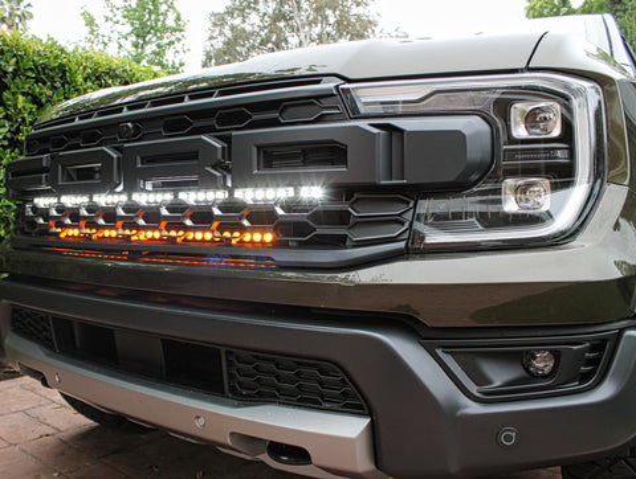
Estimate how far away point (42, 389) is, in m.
3.600
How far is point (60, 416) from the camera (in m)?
3.195
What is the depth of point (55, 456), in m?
2.703
